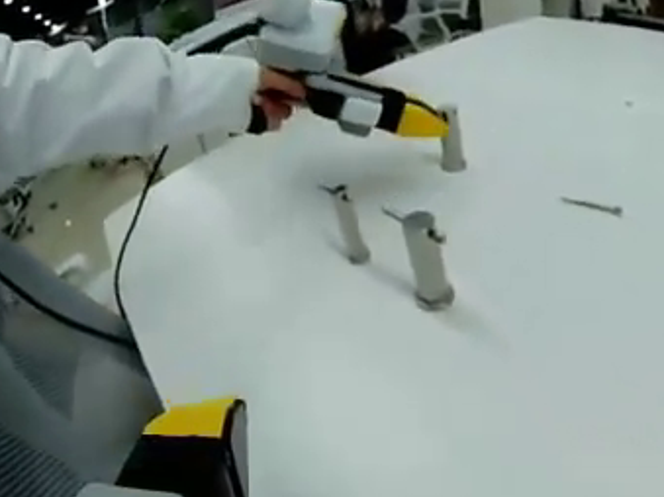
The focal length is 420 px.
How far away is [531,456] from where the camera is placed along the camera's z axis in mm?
165

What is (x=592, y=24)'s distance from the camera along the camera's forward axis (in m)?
0.812

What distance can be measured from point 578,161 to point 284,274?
0.290m

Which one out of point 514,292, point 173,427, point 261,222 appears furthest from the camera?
point 261,222

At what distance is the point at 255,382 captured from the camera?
25.7 cm

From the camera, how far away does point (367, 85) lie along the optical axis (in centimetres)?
36.0

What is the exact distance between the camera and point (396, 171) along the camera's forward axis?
16.32 inches

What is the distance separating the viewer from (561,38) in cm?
72.2

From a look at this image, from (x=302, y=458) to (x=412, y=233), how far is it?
14.0 centimetres

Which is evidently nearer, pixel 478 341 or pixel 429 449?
pixel 429 449

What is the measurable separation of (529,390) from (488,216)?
0.162 m

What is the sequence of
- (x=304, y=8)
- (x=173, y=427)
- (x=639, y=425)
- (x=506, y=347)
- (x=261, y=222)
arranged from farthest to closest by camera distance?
(x=261, y=222)
(x=304, y=8)
(x=506, y=347)
(x=639, y=425)
(x=173, y=427)

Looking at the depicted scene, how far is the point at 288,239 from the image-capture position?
373 mm

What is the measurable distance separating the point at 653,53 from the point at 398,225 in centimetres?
68.5

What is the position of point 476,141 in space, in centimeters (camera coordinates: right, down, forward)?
(15.4, -11.7, 42.1)

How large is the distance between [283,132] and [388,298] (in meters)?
0.399

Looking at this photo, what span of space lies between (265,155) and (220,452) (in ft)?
1.626

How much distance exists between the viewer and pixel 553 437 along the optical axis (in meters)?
0.168

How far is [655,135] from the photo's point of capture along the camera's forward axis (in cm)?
33.7

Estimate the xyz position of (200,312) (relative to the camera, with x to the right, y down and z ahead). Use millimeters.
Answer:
(-110, 52, 329)

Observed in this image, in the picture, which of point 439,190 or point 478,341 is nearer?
point 478,341

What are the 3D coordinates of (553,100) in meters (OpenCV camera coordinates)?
(0.280, -0.195, 0.461)

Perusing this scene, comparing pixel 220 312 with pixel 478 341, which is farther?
pixel 220 312
